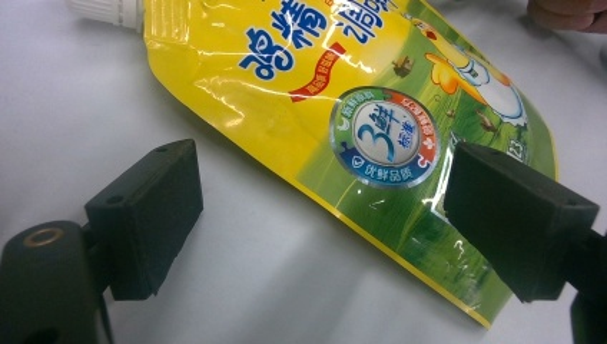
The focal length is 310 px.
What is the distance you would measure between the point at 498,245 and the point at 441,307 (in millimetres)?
52

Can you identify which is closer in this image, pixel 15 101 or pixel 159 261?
pixel 159 261

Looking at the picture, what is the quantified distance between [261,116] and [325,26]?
0.147 feet

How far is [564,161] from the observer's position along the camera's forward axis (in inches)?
7.37

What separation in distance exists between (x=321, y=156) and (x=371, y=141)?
20 mm

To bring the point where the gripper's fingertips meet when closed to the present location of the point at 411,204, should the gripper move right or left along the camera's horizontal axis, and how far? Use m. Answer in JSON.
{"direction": "right", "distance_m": 0.034}

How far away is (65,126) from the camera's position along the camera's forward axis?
0.10 meters

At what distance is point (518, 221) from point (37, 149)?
12.9 cm

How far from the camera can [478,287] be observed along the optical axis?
4.66 inches

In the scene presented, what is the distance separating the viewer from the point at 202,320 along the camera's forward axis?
0.09 metres

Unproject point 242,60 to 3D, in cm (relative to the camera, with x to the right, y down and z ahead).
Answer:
(-2.0, -3.7, 10.3)

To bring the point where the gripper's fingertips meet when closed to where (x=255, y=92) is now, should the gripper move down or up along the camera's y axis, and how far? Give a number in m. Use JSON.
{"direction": "up", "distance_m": 0.021}

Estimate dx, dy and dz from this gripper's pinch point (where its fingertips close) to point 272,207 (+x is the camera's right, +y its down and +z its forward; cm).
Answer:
(-1.5, 1.7, 0.1)

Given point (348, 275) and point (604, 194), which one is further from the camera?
point (604, 194)

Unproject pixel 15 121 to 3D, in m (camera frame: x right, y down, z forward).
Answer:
(-0.085, -0.015, 0.091)

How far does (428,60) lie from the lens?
0.13m

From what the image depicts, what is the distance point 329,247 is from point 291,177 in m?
0.03

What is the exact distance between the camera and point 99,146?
9.7 cm

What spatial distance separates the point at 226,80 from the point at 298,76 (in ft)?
0.08

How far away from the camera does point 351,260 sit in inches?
4.33

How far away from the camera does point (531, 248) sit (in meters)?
0.07

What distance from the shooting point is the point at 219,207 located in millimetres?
102

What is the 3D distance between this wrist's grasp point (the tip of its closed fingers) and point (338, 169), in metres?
0.008

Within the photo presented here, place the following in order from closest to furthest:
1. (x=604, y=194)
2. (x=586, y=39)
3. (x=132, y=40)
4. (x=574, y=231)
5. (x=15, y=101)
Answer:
(x=574, y=231) → (x=15, y=101) → (x=132, y=40) → (x=604, y=194) → (x=586, y=39)

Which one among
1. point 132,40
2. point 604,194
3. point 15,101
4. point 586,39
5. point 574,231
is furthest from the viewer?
point 586,39

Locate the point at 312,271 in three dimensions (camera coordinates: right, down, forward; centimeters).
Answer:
(0.3, 3.3, 10.3)

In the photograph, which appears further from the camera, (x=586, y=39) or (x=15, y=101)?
(x=586, y=39)
